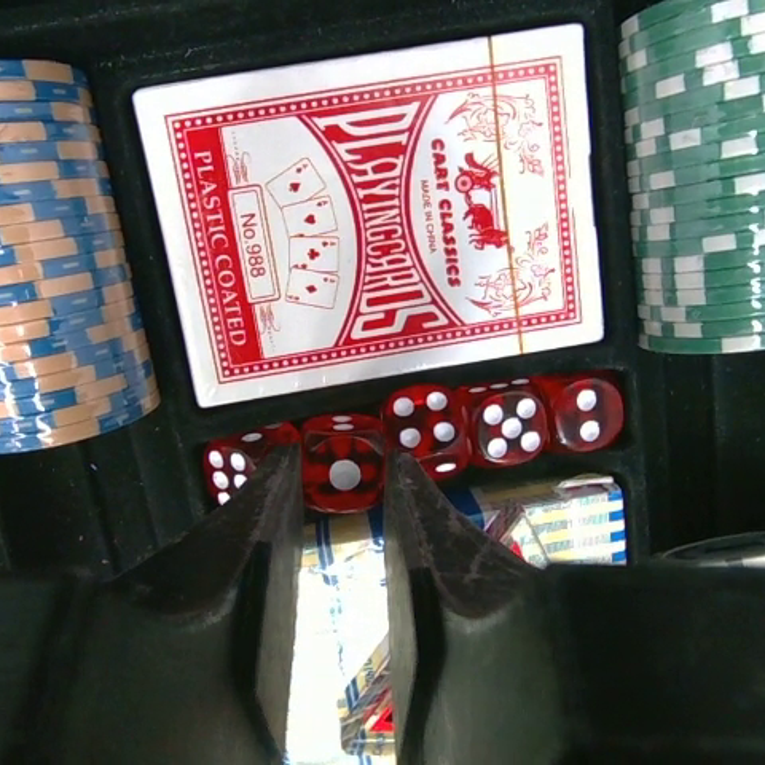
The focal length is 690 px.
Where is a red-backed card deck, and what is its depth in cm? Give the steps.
Location: (368, 209)
Edge pixels: (166, 249), (590, 179)
Span in pixels = sqrt((590 - 166)**2 + (249 - 179)**2) = 430 px
True span ~ 8.9 cm
Distance from the camera = focal length * true span / span in pixels = 690 * 8.9 / 430 = 14.3 cm
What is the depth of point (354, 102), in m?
0.136
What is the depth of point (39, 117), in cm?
11.8
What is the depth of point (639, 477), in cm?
15.9
